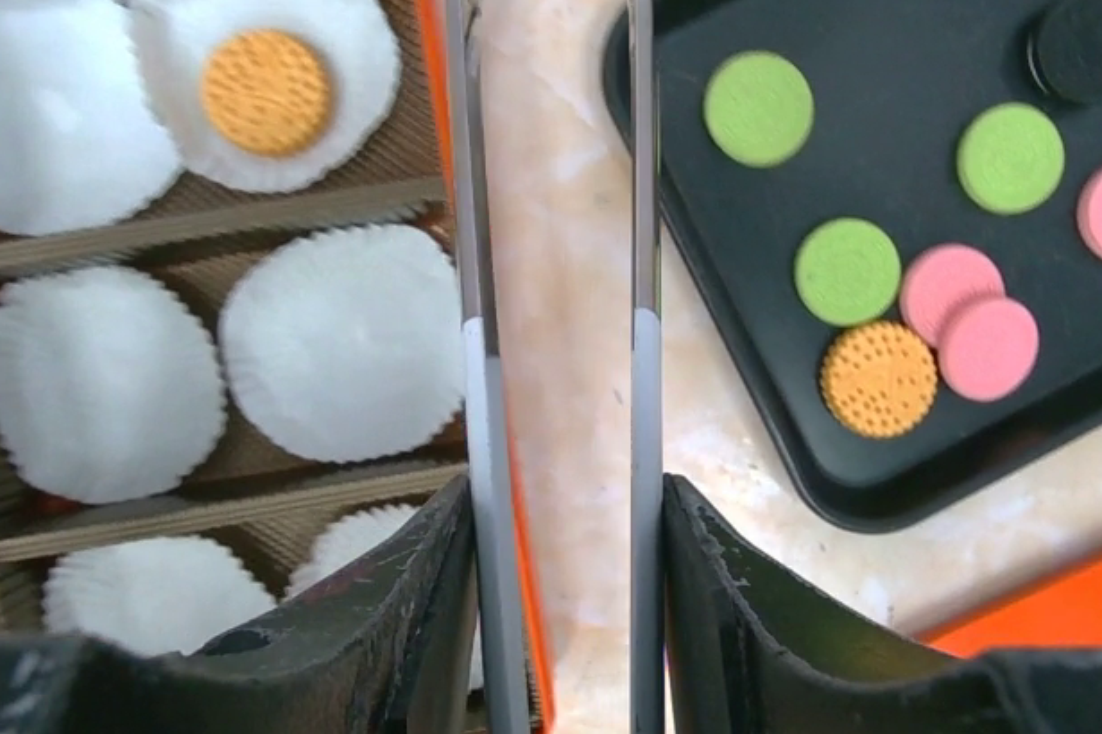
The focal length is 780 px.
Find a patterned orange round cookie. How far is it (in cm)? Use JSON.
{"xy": [267, 92], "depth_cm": 29.9}
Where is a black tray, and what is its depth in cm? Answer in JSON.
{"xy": [896, 22], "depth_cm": 32.5}
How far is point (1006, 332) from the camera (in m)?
0.326
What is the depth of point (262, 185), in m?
0.305
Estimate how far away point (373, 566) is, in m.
0.097
